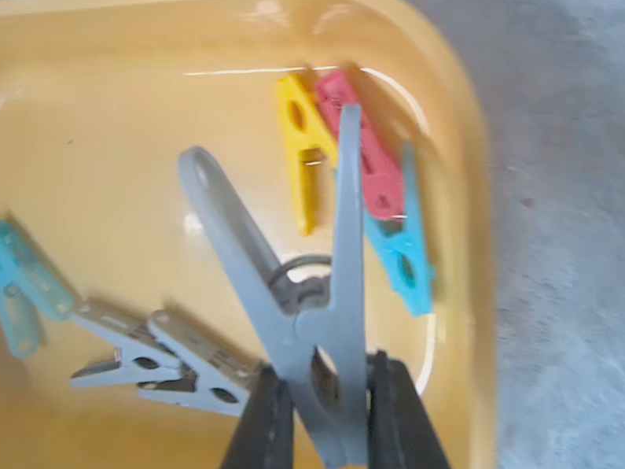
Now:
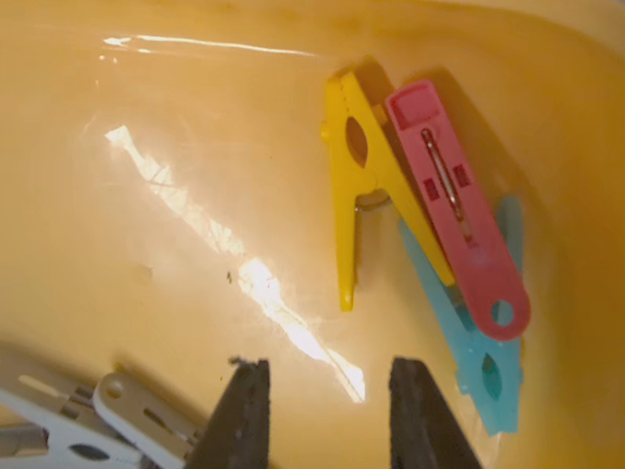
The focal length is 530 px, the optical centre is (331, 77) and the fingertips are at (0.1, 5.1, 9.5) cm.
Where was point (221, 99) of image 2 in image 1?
[217, 106]
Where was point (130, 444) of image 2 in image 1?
[173, 353]
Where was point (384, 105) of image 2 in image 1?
[313, 90]
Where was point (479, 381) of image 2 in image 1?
[399, 274]
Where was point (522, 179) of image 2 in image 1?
[415, 129]
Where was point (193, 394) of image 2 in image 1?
[215, 319]
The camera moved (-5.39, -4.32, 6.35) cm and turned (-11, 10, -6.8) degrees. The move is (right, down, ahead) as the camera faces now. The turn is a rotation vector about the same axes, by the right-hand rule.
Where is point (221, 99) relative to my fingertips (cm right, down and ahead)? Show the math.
Same point in image 1: (217, 106)
Lens distortion: small
Without the rotation = (217, 106) rotated by (11, -10, 6.8) degrees = (117, -18)
Shift in y = -18 - 99 = -117 px
Pixels from centre = -18 - 77 = -95 px
Depth = (focal length · move down - pixels from centre · move ahead) / shift = (530 · (-4.32) - (-95) · 6.35) / (-117) = (-2289.6 - (-603.25)) / (-117) = -1686.35 / (-117) = 14.4 cm
Right of the camera = (x - centre x) · depth / focal length = (221 - 331) · 14.4 / 530 = -3.0 cm
Down from the camera = (y - centre y) · depth / focal length = (99 - 77) · 14.4 / 530 = 0.6 cm
Offset = (right, down, depth) - fingertips = (-3.0, 0.6, 14.4) - (0.1, 5.1, 9.5) = (-3.1, -4.5, 4.9) cm
Between the fingers? no
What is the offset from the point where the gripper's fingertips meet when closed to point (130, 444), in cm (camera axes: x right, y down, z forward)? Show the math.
Same point in image 1: (173, 353)
Lens distortion: small
Without the rotation = (173, 353) rotated by (11, -10, 6.8) degrees = (56, 224)
Shift in y = 224 - 444 = -220 px
Pixels from centre = 224 - 77 = 147 px
Depth = (focal length · move down - pixels from centre · move ahead) / shift = (530 · (-4.32) - 147 · 6.35) / (-220) = (-2289.6 - 933.45) / (-220) = -3223.05 / (-220) = 14.7 cm
Right of the camera ≈ -5.5 cm
Down from the camera ≈ 9.5 cm
Offset = (right, down, depth) - fingertips = (-5.5, 9.5, 14.7) - (0.1, 5.1, 9.5) = (-5.6, 4.4, 5.2) cm
Between the fingers? no
